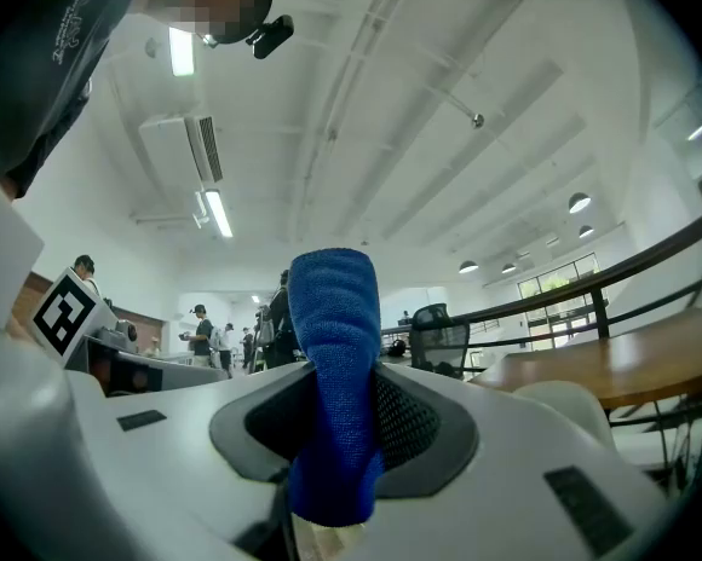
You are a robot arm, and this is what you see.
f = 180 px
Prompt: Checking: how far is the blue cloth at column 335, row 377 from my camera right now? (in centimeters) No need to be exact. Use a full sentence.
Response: The blue cloth at column 335, row 377 sits 8 cm from the camera.

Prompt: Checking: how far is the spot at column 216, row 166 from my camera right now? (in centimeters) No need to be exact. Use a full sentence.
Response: The spot at column 216, row 166 sits 148 cm from the camera.

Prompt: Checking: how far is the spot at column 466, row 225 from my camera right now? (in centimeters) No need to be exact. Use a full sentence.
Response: The spot at column 466, row 225 sits 451 cm from the camera.

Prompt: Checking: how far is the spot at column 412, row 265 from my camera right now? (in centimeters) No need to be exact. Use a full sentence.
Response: The spot at column 412, row 265 sits 551 cm from the camera.

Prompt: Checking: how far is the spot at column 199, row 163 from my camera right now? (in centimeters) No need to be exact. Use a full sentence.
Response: The spot at column 199, row 163 sits 136 cm from the camera.

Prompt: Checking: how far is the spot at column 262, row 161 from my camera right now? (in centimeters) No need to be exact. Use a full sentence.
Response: The spot at column 262, row 161 sits 220 cm from the camera.

